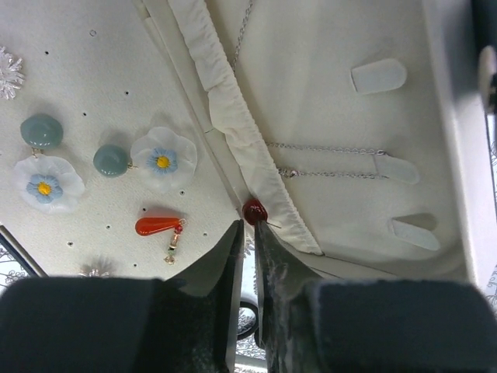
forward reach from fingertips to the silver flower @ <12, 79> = 0.029 m.
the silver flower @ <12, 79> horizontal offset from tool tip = 0.095 m left.
